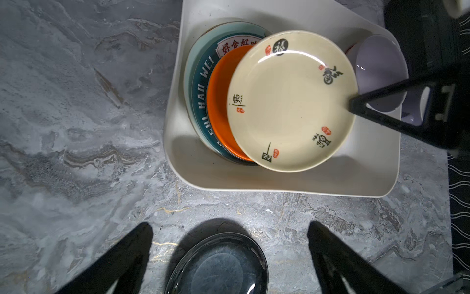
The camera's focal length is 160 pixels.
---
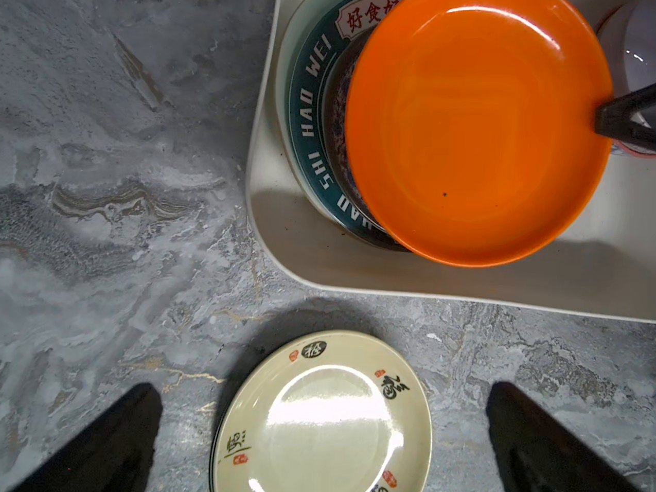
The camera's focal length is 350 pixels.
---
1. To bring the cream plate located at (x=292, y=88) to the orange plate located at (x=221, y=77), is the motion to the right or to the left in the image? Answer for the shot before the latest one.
left
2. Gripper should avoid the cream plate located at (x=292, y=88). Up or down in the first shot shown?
down
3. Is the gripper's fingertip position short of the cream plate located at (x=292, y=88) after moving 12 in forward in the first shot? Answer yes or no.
no
